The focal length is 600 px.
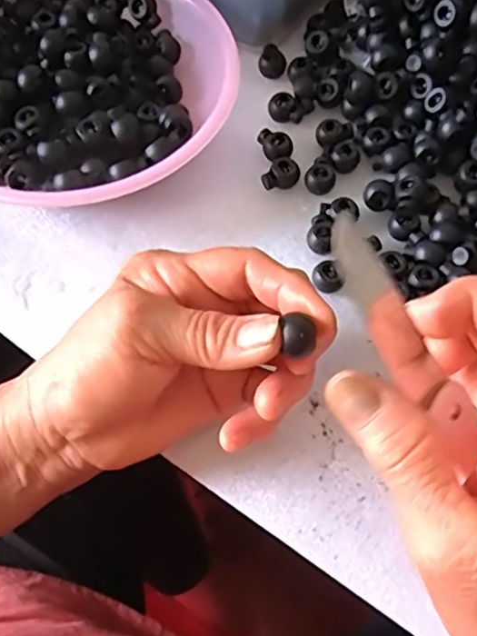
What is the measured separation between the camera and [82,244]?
34.6cm

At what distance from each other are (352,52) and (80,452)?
301mm

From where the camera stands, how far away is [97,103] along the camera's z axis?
1.193 ft

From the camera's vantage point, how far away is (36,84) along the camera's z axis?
361 millimetres

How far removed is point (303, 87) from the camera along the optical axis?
384 millimetres

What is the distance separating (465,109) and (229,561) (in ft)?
2.426

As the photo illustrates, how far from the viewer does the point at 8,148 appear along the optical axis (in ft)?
1.126

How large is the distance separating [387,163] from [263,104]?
89mm

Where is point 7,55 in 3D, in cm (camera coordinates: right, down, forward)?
(-14.0, -15.8, 38.4)

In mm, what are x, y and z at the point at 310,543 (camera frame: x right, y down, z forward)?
(33, 104, 270)

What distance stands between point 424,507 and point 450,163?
0.797 feet

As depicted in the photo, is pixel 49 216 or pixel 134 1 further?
pixel 134 1

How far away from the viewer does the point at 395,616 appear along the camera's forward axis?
258mm

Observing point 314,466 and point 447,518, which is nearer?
point 447,518

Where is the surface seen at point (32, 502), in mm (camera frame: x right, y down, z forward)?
(-95, 86, 280)

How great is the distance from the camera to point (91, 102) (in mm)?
362

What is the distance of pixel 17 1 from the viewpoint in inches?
15.65

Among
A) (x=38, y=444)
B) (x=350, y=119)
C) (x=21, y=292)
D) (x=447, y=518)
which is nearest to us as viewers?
(x=447, y=518)

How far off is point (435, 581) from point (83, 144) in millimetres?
289

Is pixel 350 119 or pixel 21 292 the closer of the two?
pixel 21 292

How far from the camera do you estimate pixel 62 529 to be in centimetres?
76.3

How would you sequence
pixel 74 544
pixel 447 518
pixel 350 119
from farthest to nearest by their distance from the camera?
pixel 74 544
pixel 350 119
pixel 447 518

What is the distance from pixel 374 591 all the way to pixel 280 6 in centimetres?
34.3
